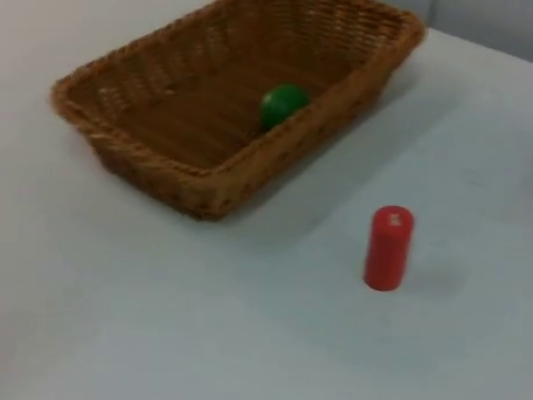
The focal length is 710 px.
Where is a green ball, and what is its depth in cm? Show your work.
Pixel: (283, 101)
Edge pixels: (260, 116), (301, 89)
Size in pixels = sqrt((301 - 260)^2 + (116 - 89)^2) = 49 px
Real size: about 4.1 cm
Depth = focal length * real size / size in pixels = 710 * 4.1 / 49 = 59.4 cm
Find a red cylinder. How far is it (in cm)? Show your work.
Pixel: (392, 226)
Edge pixels: (368, 245), (407, 251)
Size in pixels = sqrt((407 - 368)^2 + (251 - 245)^2) = 39 px
Real size: about 2.7 cm
Depth = focal length * real size / size in pixels = 710 * 2.7 / 39 = 49.2 cm
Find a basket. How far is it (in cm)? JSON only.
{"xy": [166, 110], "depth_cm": 64.5}
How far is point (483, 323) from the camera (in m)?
0.50
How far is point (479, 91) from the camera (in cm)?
69.4
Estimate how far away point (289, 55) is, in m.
0.71
